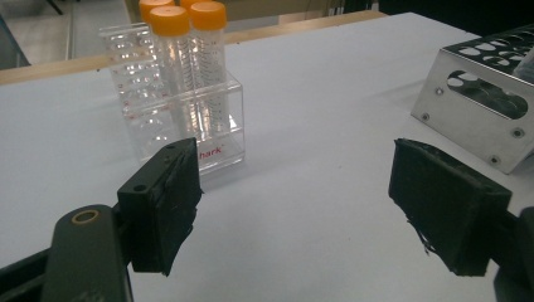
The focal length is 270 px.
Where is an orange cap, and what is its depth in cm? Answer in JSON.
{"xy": [204, 14], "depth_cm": 15.6}
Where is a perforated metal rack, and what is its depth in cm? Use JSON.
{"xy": [475, 102], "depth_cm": 23.6}
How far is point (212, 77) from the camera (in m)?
0.185
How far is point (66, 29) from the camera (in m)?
2.318
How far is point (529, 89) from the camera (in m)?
0.201
